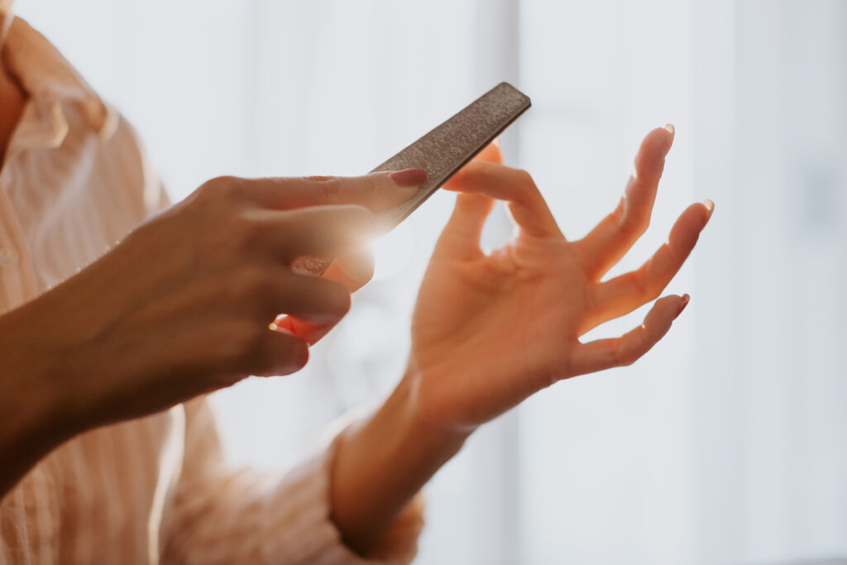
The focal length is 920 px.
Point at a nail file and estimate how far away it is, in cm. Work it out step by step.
Location: (443, 153)
Edges: (306, 272), (519, 91)
Size in the image = sqrt((519 - 306)^2 + (272 - 91)^2) = 280 px
Real size ≈ 12.5 cm
Depth = focal length * real size / size in the image = 920 * 12.5 / 280 = 41.1 cm
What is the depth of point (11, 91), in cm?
54.5
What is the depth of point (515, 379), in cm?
43.4
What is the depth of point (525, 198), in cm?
45.0
